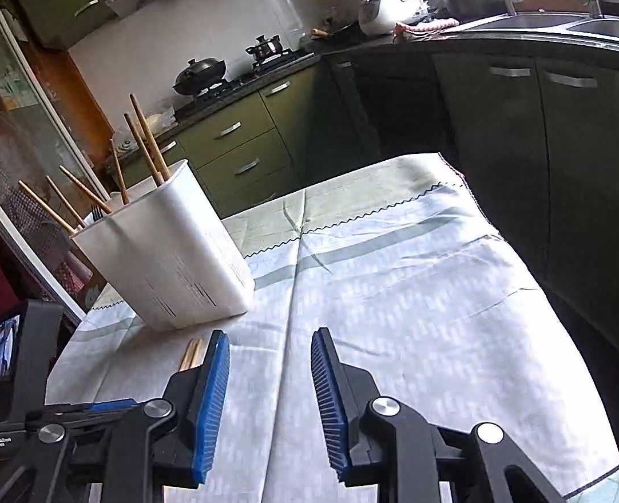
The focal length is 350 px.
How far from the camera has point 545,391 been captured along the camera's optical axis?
17.4cm

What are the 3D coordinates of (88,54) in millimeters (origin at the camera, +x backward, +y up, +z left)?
(-1647, 1271, 1348)

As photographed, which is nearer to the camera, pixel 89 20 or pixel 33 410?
pixel 33 410

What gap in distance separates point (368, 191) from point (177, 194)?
0.259 meters

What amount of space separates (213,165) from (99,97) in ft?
3.241

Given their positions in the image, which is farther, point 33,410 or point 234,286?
point 234,286

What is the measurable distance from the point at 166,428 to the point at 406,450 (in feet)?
0.177

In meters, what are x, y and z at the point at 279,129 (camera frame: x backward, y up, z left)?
(-1.751, 0.632, 0.145)

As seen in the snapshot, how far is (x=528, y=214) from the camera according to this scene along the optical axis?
87.9 cm

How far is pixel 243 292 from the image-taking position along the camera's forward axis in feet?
1.150

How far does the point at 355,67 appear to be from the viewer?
4.562ft

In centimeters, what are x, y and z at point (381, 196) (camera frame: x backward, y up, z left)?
(-43.4, 6.8, -9.1)

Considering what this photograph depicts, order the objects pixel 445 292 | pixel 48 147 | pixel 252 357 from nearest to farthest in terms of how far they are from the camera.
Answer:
pixel 445 292 → pixel 252 357 → pixel 48 147

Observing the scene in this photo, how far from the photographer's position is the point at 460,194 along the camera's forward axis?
14.45 inches

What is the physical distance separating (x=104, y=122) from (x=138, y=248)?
2.091 metres

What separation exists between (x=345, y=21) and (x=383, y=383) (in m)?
2.071

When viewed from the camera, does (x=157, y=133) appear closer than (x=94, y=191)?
No

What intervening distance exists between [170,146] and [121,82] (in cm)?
74.7

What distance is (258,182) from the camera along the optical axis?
1858mm

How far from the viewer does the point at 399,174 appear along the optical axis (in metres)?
0.457

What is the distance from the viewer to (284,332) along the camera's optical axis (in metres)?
0.312

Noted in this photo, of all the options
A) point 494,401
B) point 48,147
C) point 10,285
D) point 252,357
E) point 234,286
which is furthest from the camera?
point 48,147

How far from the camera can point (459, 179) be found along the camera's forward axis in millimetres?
395
